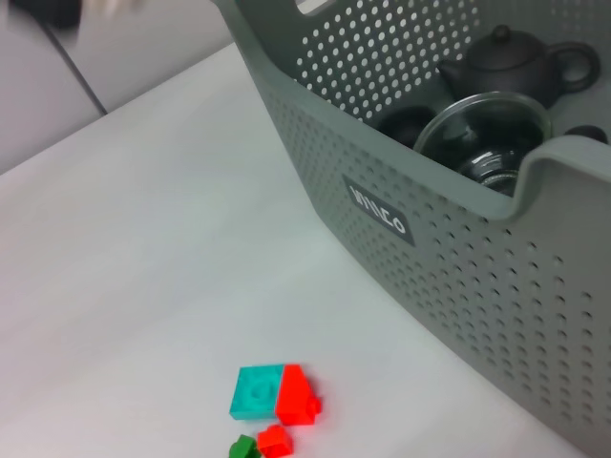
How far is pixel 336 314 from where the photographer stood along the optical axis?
1.230 feet

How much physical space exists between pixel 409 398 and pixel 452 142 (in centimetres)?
14.8

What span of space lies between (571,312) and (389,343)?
0.532 ft

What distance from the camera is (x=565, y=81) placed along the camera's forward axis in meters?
0.45

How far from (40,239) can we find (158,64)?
11.32 inches

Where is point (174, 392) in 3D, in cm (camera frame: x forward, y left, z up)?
(37.7, 8.9, -10.4)

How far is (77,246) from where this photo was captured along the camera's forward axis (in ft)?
1.75

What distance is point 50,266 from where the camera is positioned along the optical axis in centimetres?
52.8

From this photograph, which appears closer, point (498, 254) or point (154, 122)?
point (498, 254)

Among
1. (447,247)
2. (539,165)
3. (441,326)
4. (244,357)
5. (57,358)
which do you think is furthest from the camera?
(57,358)

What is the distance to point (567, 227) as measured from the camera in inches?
6.53

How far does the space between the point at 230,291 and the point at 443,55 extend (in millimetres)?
253

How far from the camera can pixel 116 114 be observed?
0.71m

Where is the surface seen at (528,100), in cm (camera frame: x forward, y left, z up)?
(30.7, -11.4, 6.9)

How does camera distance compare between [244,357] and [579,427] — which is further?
[244,357]

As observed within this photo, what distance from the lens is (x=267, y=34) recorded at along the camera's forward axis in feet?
1.26

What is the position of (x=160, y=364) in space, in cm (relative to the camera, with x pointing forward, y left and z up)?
(39.7, 10.3, -9.1)

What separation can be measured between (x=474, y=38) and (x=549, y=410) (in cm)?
32.2

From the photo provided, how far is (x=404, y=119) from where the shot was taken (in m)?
0.46

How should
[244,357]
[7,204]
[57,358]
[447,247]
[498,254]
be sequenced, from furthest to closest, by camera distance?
[7,204]
[57,358]
[244,357]
[447,247]
[498,254]

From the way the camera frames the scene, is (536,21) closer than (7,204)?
Yes

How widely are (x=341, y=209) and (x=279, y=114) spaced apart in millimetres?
68

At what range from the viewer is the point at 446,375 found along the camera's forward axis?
1.045ft
